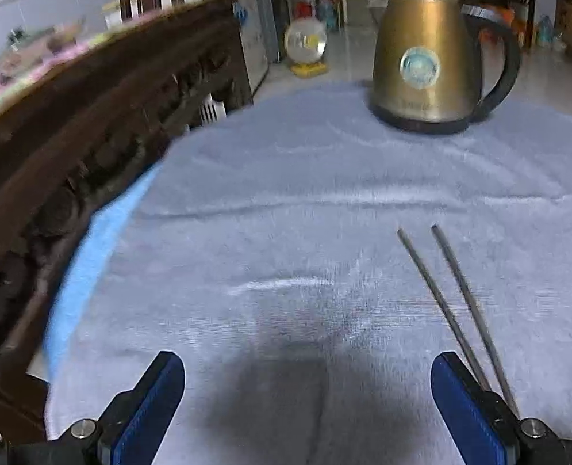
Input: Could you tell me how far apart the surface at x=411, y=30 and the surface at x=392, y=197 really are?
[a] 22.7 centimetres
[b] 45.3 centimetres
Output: a
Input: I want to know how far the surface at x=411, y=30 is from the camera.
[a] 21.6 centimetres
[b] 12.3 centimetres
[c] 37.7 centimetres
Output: c
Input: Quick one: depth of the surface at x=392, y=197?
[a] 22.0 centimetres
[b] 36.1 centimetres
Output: b
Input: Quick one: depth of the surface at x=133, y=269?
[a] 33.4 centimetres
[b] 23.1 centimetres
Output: a
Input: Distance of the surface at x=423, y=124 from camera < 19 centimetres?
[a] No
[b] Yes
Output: a
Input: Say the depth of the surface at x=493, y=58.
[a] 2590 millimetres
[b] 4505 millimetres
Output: a
